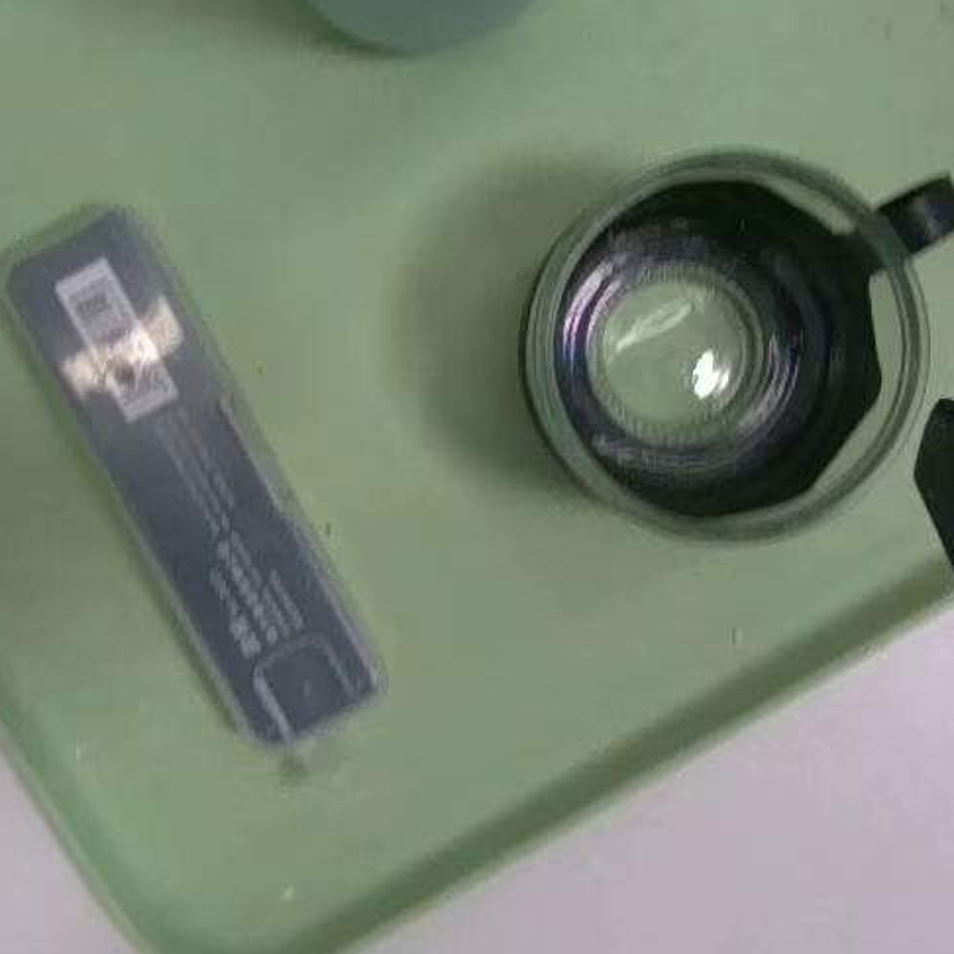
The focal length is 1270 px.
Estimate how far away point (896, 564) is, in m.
0.29
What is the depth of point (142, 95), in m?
0.29
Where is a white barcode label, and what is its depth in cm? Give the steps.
Location: (93, 297)
Endpoints: (84, 268), (150, 410)
Size in the image = sqrt((150 - 84)^2 + (410 - 268)^2) = 157 px
Actual size ≈ 3.4 cm
Distance = focal length * actual size / size in the image = 1270 * 3.4 / 157 = 27.5 cm
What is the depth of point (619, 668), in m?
0.30
